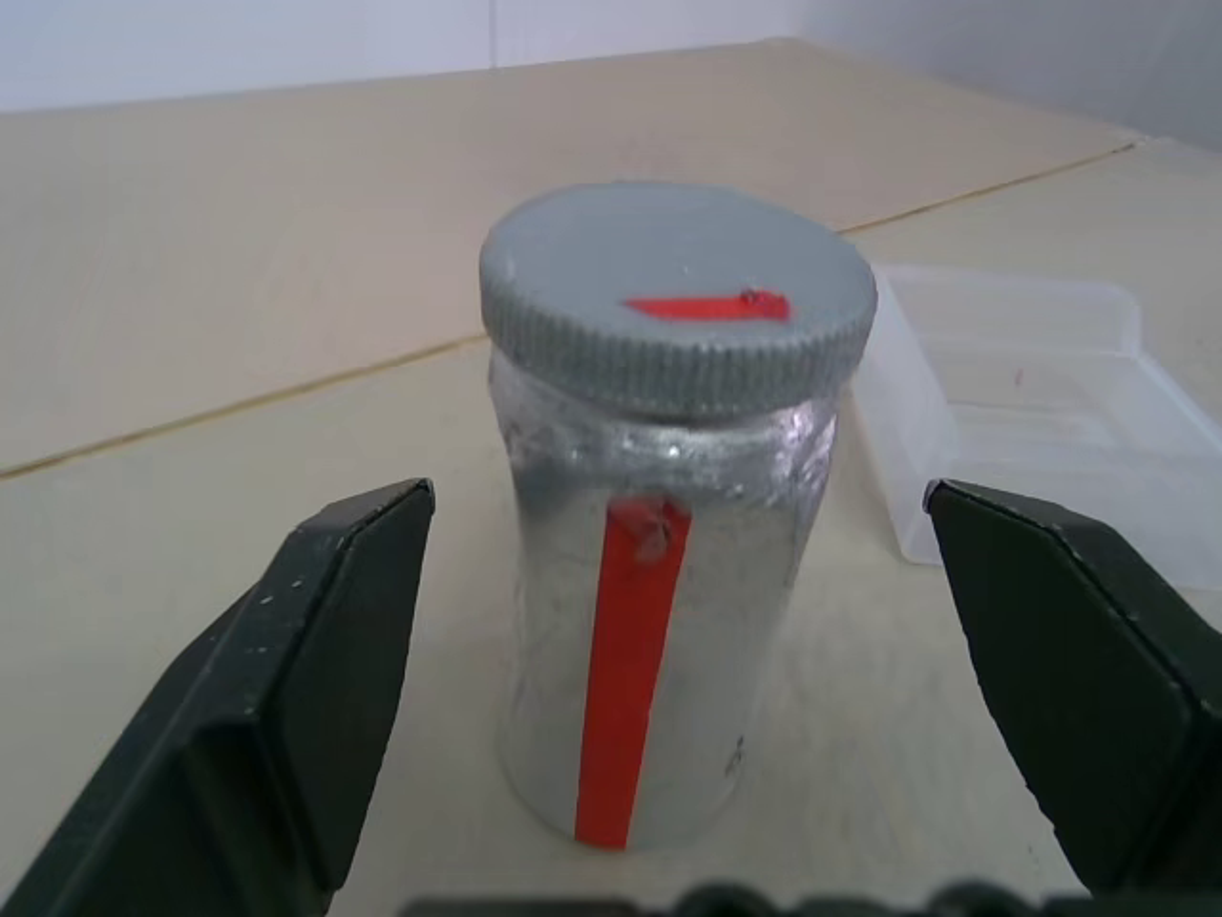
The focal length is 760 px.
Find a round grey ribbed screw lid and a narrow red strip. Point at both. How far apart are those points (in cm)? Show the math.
Round grey ribbed screw lid: pixel (569, 266), depth ≈ 8.7 cm
Narrow red strip: pixel (646, 530), depth ≈ 9.2 cm
Gap across the image ≈ 3.2 cm
Depth gap = 9.2 - 8.7 = 0.5 cm
Straight-line distance = √(gap across the image² + depth gap²) = √(3.2² + 0.5²) = 3.2 cm
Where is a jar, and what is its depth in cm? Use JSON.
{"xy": [676, 325], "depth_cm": 7.9}
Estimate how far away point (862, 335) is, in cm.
8.8
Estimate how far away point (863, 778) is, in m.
0.15
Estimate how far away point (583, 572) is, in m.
0.10
